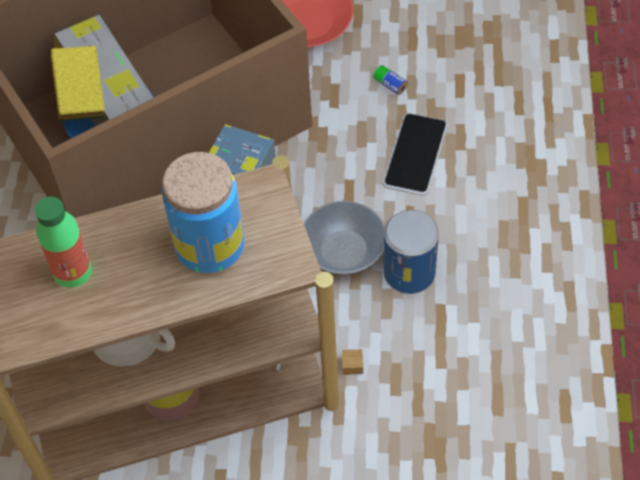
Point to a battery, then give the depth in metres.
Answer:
(390, 79), 1.972 metres

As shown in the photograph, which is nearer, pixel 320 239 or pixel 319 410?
pixel 319 410

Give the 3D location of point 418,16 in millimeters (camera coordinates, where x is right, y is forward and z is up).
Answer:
(160, 2073, 364)

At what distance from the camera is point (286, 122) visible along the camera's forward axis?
75.22 inches

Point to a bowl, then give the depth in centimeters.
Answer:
[345, 236], 184.2 centimeters

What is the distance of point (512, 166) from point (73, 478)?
78.1 centimetres

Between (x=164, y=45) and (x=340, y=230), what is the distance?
45.9 centimetres

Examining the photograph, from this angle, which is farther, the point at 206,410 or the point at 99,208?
the point at 99,208

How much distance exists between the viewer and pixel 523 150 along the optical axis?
75.59 inches

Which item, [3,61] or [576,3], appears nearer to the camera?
[3,61]

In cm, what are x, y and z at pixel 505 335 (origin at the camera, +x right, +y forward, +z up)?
(25.5, 175.1, -13.1)

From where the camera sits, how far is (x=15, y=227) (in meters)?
1.88

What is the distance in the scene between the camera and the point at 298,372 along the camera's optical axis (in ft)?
5.64

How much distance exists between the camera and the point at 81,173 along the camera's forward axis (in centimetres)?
172.7

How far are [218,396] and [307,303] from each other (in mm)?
208

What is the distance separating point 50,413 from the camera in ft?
5.01

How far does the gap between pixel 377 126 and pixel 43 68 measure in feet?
1.71

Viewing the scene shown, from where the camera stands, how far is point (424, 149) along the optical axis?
191.7cm

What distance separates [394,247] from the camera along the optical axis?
1706 mm
